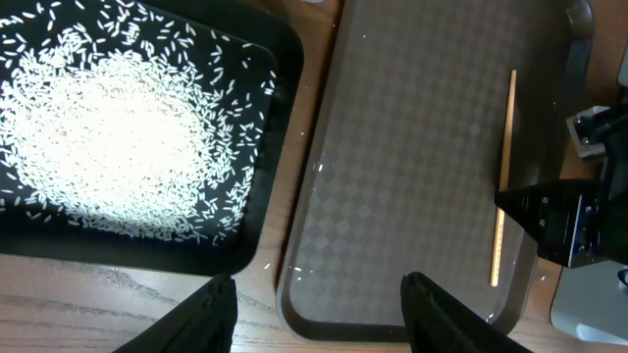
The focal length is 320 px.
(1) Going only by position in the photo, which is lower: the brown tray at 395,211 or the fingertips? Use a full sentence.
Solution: The fingertips are lower in the photo.
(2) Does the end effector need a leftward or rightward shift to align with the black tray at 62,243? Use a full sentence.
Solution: Relative to my fingers, the black tray at 62,243 is on my left.
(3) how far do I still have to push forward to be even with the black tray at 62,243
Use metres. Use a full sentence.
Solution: Along the gripper's pointing direction, the black tray at 62,243 lies ahead of the fingertips by 0.097 metres.
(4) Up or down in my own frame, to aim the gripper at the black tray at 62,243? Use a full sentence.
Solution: In the gripper's own frame, pointing straight at the black tray at 62,243 requires the gripper to move down.
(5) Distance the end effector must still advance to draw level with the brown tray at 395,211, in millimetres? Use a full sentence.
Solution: Projected onto the approach axis, the distance from the fingertips to the brown tray at 395,211 comes to 195 millimetres.
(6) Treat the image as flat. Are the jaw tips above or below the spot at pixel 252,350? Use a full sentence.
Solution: The jaw tips appear above the spot at pixel 252,350 in the image.
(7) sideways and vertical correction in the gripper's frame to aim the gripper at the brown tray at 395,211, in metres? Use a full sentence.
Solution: To center the brown tray at 395,211 on the tool axis, the gripper moves 0.078 metres right and 0.095 metres down.
